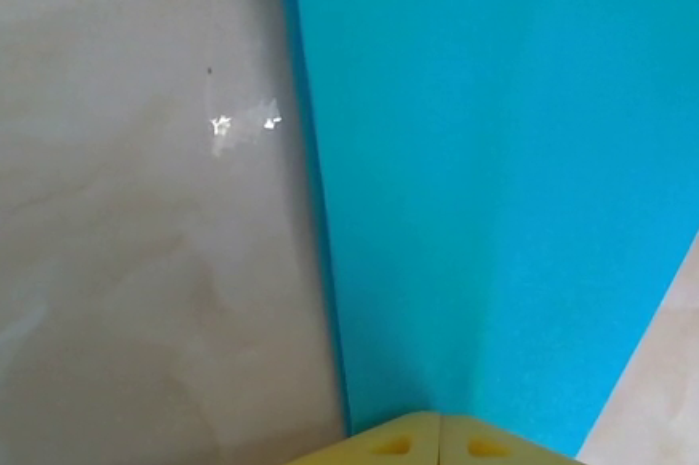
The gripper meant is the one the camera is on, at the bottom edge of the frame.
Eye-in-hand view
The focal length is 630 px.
Query: What's the approach-axis offset to the paper at (527, 115) from the fingertips? Give it in centimeters. No need to be exact.
Result: 2cm
Query: In the eye-in-hand camera, how far vertically is the paper at (527, 115) from the gripper's approach line? Give it in centimeters. No need to be exact.
Result: Up 4cm
